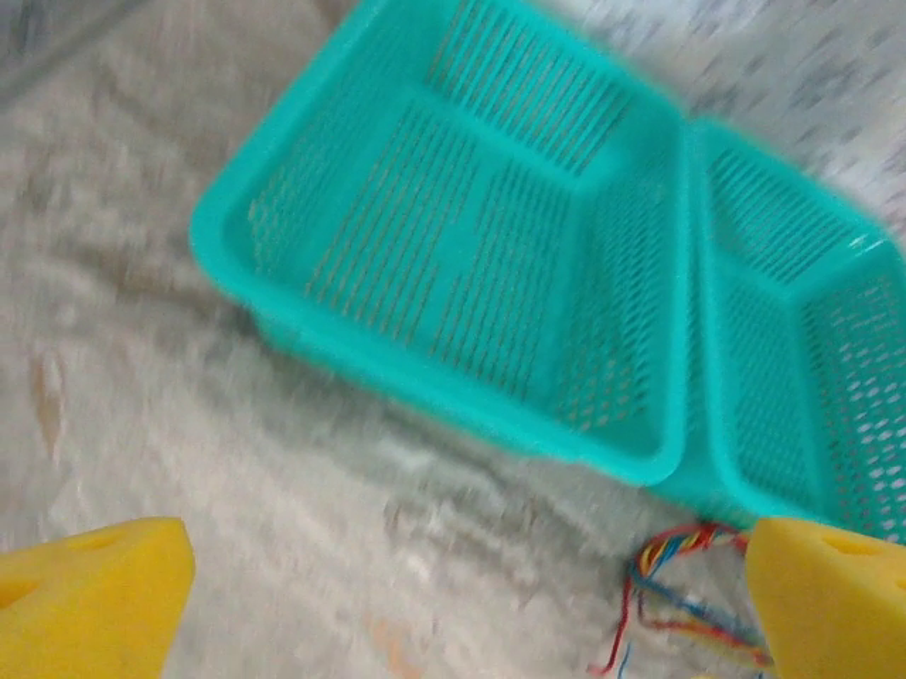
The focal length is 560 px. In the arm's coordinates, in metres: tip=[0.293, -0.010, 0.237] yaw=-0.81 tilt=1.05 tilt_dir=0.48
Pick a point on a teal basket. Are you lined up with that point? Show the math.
Teal basket: pixel (450, 219)
Spot straight below the gripper: (271, 627)
Offset right in the picture ≈ 0.086 m
Offset up in the picture ≈ 0.288 m
Picture right, in the arm's axes = (cos(yaw), sin(yaw)) = (cos(-0.81), sin(-0.81)) = (0.689, -0.724)
Picture up, in the arm's axes = (-sin(yaw), cos(yaw)) = (0.724, 0.689)
Move = offset right × picture right + offset up × picture up = 0.086 × (0.689, -0.724) + 0.288 × (0.724, 0.689) = (0.268, 0.136) m
New position = tip + move = (0.293, -0.010) + (0.268, 0.136) = (0.561, 0.126) m
Length of the move = √(0.268² + 0.136²) = 0.301 m
Lined up (within 0.02 m)? 0.301 ≥ 0.02, so no
